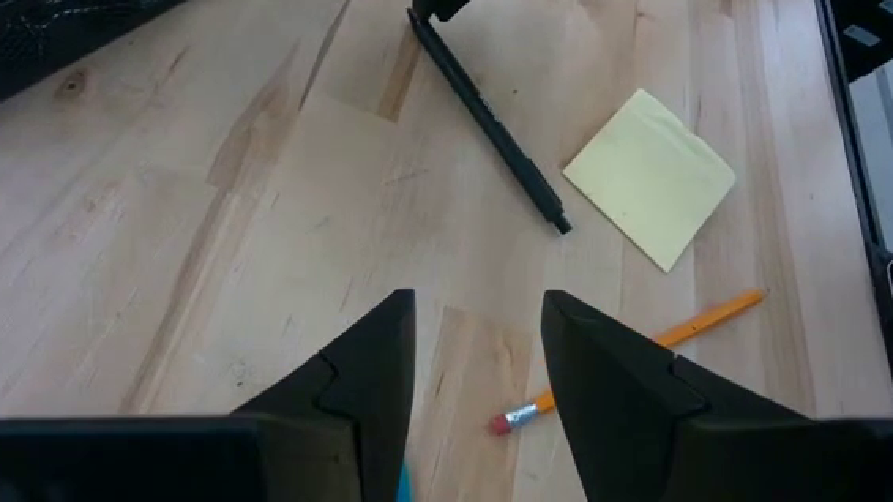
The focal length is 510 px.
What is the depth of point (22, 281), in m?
0.17
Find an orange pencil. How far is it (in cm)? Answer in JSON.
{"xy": [513, 420], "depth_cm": 20.7}
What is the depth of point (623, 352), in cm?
7.5
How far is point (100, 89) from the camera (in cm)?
20.6
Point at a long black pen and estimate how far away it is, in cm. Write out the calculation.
Location: (519, 163)
Opposite edges: (410, 10), (568, 231)
Size in pixels = sqrt((568 - 410)^2 + (231 - 10)^2) = 272 px
Real size: about 14.5 cm
Depth = focal length * real size / size in pixels = 510 * 14.5 / 272 = 27.2 cm
